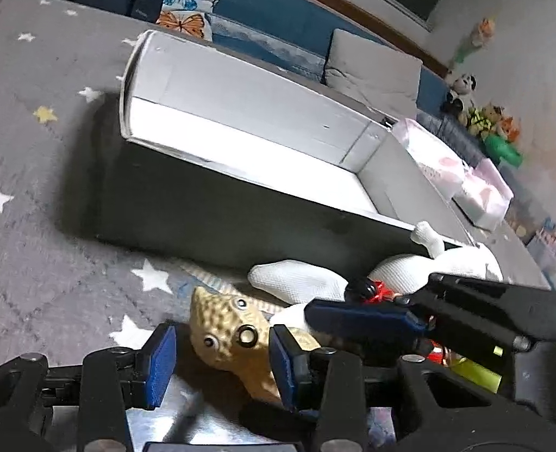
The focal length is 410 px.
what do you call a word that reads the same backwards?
a palindrome
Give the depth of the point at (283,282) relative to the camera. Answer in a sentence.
The camera's distance to the point at (283,282) comes out to 25.3 centimeters.
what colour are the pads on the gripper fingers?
blue
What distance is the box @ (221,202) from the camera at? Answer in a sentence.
The depth of the box @ (221,202) is 21.7 centimeters.
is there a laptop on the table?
no
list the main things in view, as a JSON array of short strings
["open box", "tan toy with round eyes", "star-print cloth", "black gripper", "cushion", "pink and white packages", "pile of soft toys"]
